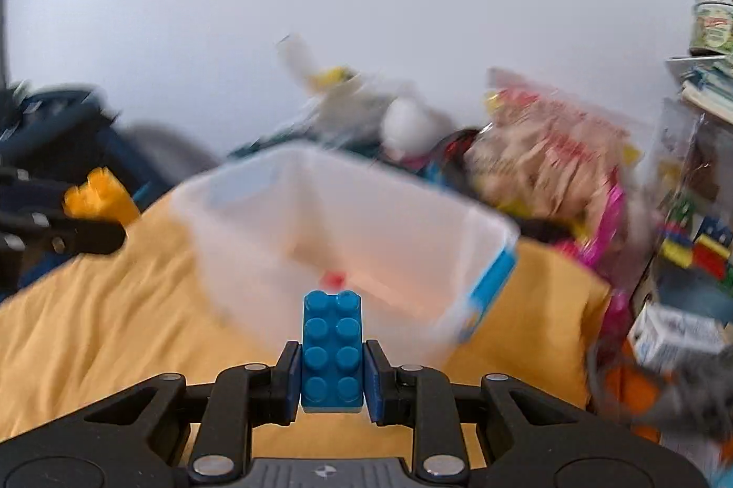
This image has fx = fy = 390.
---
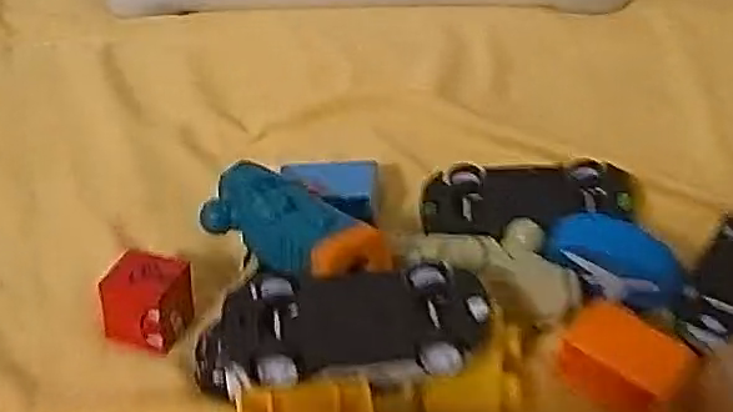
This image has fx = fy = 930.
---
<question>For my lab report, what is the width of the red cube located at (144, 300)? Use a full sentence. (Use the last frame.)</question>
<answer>The real-world width of the red cube located at (144, 300) is close to 2.9cm.</answer>
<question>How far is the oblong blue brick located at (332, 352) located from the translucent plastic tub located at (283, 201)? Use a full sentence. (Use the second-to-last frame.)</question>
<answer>A straight line from the oblong blue brick located at (332, 352) to the translucent plastic tub located at (283, 201) would be 33.8cm long.</answer>
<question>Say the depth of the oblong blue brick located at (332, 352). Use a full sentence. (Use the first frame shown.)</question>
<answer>Along the camera's viewing axis, the oblong blue brick located at (332, 352) is 13.3cm out.</answer>
